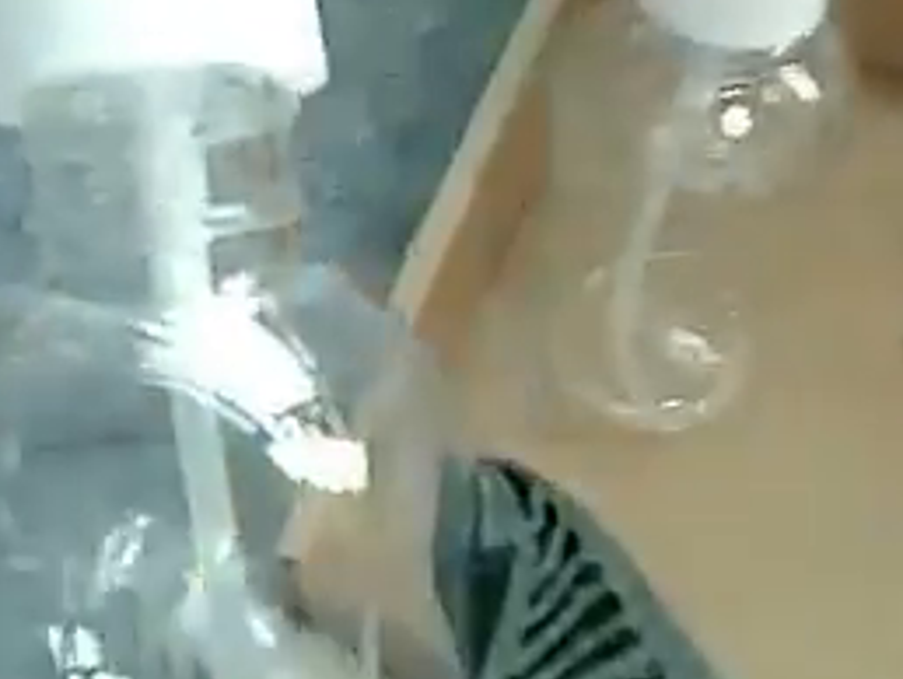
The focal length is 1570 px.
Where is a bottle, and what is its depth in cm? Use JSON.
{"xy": [698, 92], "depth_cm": 21.2}
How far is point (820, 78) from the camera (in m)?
0.214
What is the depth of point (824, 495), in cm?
27.3
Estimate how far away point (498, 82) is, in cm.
27.9
